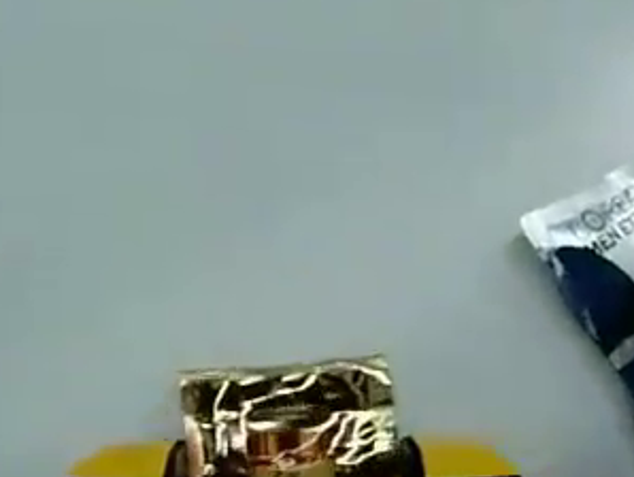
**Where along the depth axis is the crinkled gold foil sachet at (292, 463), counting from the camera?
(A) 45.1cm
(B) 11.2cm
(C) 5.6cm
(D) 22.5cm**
B

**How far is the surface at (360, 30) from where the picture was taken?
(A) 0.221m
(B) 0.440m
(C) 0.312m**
A

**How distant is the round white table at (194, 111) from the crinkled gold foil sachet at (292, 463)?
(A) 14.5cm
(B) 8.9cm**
A

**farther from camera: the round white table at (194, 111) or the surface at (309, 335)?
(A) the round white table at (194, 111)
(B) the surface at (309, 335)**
A

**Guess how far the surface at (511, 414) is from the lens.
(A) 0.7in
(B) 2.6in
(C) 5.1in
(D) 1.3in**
C

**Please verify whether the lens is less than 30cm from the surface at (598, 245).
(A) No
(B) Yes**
B

